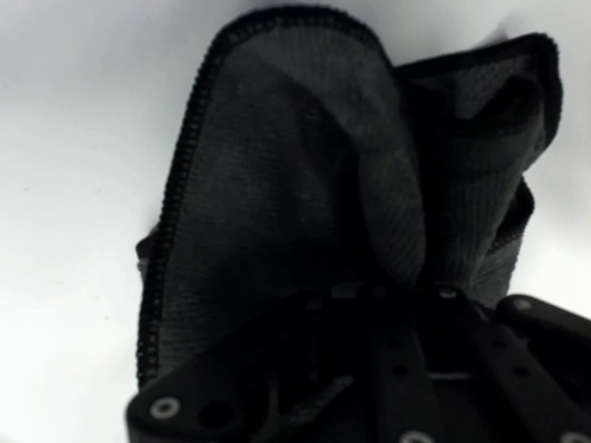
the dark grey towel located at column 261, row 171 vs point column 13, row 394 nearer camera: dark grey towel located at column 261, row 171
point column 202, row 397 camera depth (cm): 8.7
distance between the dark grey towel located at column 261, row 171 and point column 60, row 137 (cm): 7.7
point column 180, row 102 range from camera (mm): 163
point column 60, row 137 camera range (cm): 15.9
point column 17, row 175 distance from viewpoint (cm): 16.0
